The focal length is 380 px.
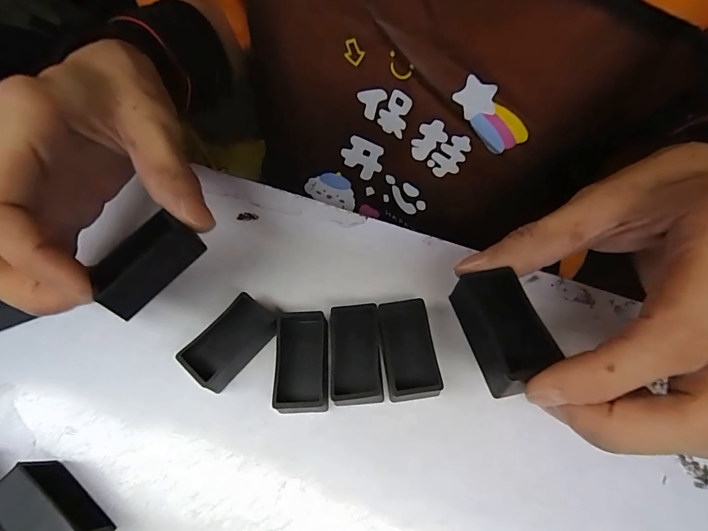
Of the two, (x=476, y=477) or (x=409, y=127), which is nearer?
(x=476, y=477)

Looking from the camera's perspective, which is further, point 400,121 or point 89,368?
point 400,121

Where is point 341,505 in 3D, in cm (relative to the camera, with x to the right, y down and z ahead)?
(-0.5, 9.9, 15.8)

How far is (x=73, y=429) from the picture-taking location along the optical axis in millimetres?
174

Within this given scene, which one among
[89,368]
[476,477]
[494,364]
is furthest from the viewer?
[89,368]

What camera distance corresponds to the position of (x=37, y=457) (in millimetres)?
169

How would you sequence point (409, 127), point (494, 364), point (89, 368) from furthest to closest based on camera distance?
point (409, 127) → point (89, 368) → point (494, 364)

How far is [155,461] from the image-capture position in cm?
16.7

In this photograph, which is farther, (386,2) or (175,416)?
(386,2)

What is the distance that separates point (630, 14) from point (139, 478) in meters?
0.294

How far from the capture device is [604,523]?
151 millimetres

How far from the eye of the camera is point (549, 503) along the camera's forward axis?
0.155m

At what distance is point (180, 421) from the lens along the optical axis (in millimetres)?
174

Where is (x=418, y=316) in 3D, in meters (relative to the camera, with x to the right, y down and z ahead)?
(0.030, 0.023, 0.175)

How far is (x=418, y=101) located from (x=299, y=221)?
0.105 meters

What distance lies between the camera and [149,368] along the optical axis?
7.24 inches

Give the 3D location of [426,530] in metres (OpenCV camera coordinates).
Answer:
(0.029, 0.106, 0.153)

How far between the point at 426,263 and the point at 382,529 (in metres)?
0.122

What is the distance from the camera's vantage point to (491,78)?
206 millimetres

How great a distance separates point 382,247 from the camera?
0.214 m

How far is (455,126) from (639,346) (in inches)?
6.79

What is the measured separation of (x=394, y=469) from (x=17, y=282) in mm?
164

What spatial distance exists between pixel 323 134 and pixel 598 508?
270 millimetres
